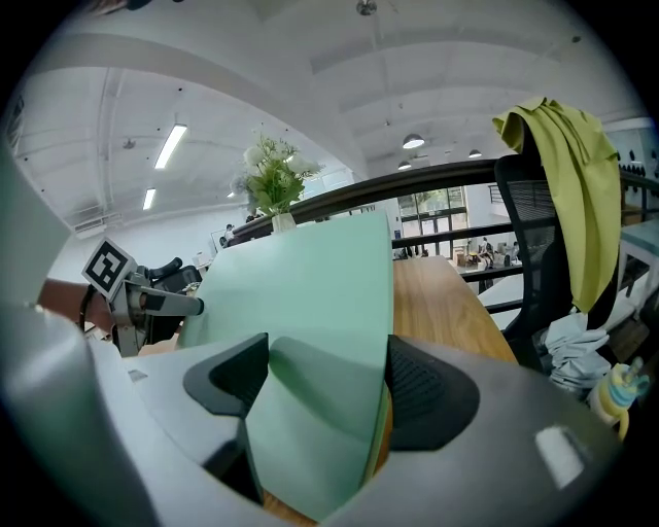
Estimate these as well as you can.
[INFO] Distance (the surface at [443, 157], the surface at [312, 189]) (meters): 5.32
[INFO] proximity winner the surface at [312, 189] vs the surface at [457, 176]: surface at [457, 176]
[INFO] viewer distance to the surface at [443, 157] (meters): 4.61
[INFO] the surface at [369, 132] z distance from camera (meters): 3.98
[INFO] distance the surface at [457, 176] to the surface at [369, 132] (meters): 5.26
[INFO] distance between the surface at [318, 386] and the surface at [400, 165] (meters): 7.12
